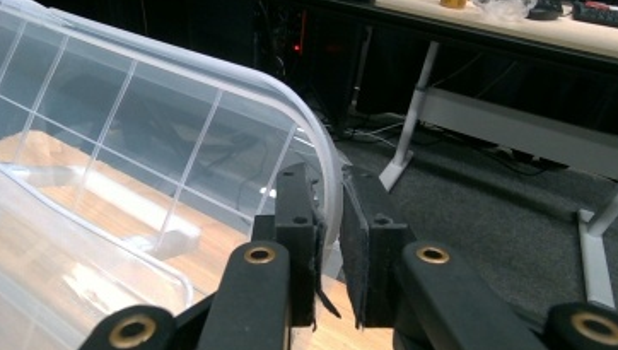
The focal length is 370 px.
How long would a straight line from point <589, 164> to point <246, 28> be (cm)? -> Estimated: 131.7 centimetres.
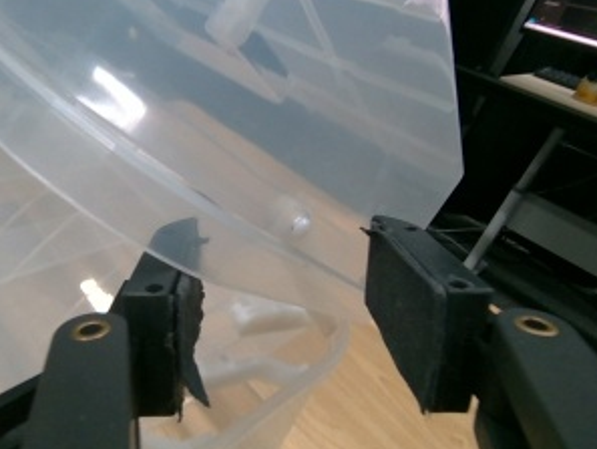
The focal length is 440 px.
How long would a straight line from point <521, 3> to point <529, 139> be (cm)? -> Estimated: 53.6 centimetres.
